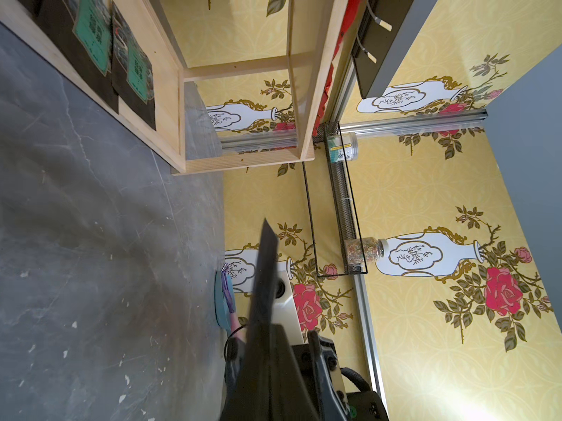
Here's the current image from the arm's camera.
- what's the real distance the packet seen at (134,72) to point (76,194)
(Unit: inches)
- 5 inches.
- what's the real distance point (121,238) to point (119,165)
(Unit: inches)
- 3 inches.
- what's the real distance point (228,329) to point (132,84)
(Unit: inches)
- 21 inches.
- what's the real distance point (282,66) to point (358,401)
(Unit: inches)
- 18 inches.
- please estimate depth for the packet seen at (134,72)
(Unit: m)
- 0.23 meters.
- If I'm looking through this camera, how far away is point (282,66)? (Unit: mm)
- 400 millimeters.
